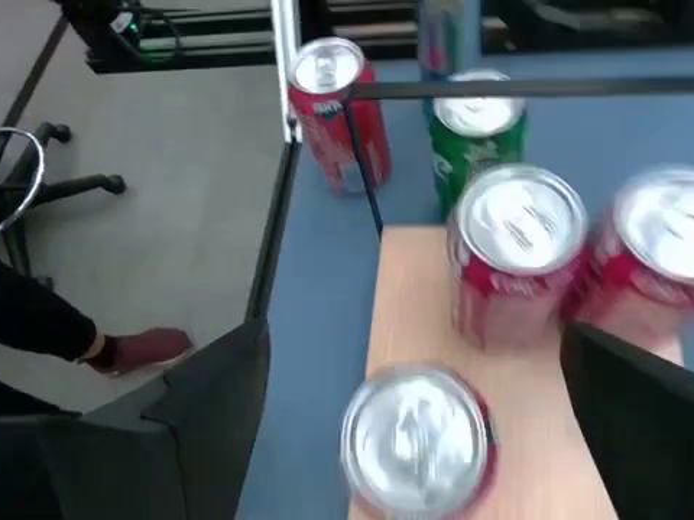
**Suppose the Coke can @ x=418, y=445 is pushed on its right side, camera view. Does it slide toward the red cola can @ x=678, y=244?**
No

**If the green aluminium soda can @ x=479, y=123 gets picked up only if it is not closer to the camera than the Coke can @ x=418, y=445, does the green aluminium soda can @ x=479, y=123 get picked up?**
Yes

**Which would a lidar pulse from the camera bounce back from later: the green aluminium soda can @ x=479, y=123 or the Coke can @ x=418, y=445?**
The green aluminium soda can

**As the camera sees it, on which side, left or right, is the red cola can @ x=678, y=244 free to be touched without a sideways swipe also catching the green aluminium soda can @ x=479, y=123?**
Right

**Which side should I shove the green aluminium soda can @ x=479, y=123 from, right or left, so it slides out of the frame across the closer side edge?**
Left

